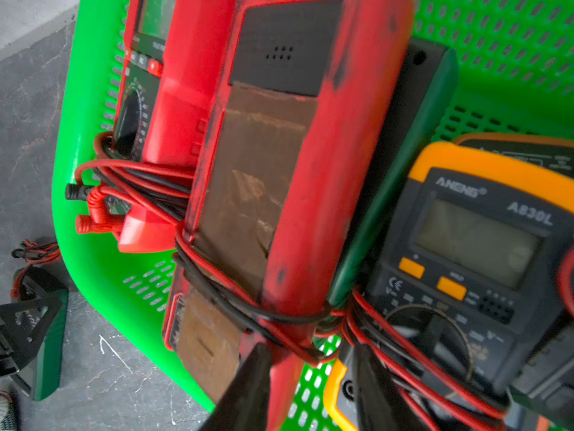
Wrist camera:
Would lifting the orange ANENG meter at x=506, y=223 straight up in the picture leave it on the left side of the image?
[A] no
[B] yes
A
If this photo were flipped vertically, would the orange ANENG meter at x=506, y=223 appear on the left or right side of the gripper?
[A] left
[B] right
B
